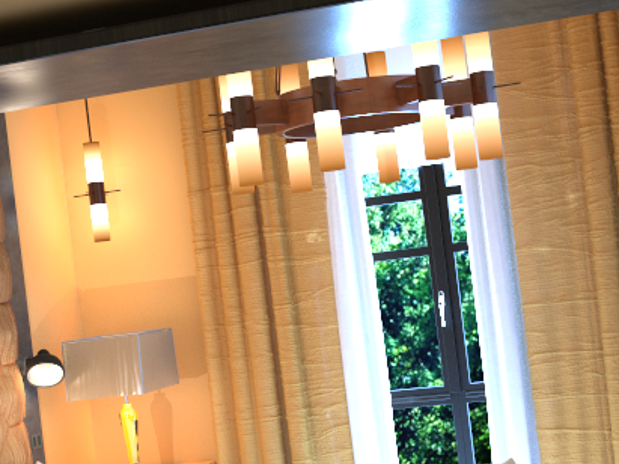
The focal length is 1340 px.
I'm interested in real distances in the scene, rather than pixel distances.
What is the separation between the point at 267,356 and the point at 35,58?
4.22m

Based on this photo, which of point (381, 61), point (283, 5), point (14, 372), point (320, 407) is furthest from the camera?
point (320, 407)

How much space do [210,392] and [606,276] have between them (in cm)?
211

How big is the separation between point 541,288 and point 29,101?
149 inches

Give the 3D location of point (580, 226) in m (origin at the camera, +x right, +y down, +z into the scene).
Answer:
(1.32, -0.02, 6.54)

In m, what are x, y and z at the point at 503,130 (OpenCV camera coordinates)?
(0.96, -0.50, 6.62)

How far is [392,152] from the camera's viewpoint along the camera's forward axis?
5.45m

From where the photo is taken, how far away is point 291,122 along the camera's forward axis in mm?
4847

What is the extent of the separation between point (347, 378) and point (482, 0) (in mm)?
4241

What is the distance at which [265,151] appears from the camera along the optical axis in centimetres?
689

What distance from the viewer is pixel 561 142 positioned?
21.5 feet

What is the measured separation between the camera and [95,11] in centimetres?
282

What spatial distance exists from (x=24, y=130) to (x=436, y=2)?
466cm

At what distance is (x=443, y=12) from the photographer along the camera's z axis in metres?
2.83

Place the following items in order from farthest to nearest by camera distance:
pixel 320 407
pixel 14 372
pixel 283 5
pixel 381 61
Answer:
1. pixel 320 407
2. pixel 14 372
3. pixel 381 61
4. pixel 283 5

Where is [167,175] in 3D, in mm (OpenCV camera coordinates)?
(-769, -305, 7242)

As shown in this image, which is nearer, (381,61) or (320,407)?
(381,61)

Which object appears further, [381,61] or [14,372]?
[14,372]

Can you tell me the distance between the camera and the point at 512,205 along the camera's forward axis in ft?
21.7

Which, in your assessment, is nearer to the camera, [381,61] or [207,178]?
[381,61]

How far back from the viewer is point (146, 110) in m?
7.28

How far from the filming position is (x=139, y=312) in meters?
7.28

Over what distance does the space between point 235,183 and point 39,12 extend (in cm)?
237
